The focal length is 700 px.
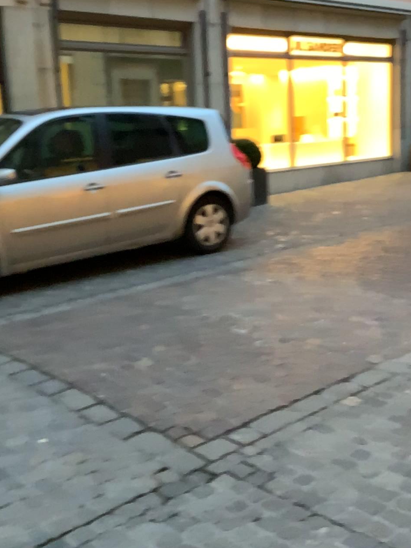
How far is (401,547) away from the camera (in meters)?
2.23

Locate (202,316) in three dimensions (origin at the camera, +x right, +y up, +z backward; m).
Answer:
(-0.02, -0.30, -4.92)

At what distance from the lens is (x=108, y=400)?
11.8 feet

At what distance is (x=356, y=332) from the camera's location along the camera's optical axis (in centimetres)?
447

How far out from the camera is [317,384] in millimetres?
3703

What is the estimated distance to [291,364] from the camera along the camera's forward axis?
3.99m

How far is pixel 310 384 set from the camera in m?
3.71

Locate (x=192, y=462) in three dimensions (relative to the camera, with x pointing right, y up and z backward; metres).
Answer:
(-0.05, -0.79, -2.95)

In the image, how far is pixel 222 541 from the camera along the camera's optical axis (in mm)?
2359

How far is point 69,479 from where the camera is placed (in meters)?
2.85

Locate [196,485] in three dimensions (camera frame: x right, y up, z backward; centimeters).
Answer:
(-4, -83, -276)

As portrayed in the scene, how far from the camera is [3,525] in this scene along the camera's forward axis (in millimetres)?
2559

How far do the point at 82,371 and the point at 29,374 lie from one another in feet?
0.98
